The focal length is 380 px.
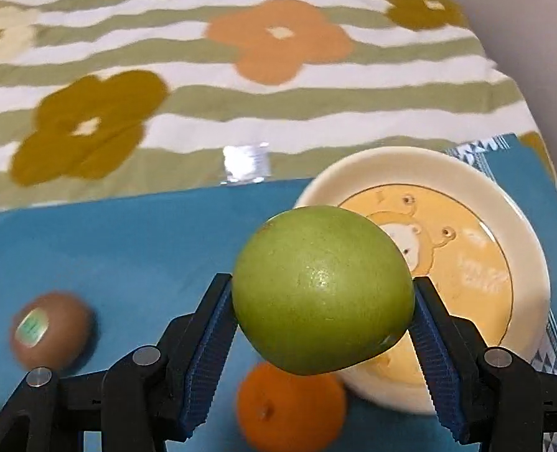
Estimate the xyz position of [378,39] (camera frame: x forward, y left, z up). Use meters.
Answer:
(0.708, -0.203, 0.386)

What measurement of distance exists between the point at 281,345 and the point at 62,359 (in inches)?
7.38

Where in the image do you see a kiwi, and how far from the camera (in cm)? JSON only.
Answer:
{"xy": [50, 331], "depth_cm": 20.2}

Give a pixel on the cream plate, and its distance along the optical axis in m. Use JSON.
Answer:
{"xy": [528, 240], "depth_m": 0.254}

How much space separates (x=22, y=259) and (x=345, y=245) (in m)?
0.277

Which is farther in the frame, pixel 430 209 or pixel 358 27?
pixel 358 27

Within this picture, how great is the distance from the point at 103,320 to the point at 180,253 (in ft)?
0.248

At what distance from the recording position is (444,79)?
642 millimetres

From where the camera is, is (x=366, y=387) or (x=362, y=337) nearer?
(x=362, y=337)

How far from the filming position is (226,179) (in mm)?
524

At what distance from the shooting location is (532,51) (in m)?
0.739

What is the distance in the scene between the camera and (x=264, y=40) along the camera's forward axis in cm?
67.9

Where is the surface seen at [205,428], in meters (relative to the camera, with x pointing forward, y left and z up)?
(0.214, 0.049, -0.128)

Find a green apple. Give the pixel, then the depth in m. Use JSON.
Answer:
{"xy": [322, 290], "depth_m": 0.091}

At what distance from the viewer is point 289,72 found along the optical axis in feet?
2.123

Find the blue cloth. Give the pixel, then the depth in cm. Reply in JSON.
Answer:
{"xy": [127, 253], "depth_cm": 27.0}

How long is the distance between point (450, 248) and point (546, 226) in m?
0.112

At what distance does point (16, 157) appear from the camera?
0.533 metres

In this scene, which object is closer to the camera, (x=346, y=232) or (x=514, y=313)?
(x=346, y=232)

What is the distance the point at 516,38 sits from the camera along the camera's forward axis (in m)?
0.776

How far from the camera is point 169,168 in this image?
0.519m
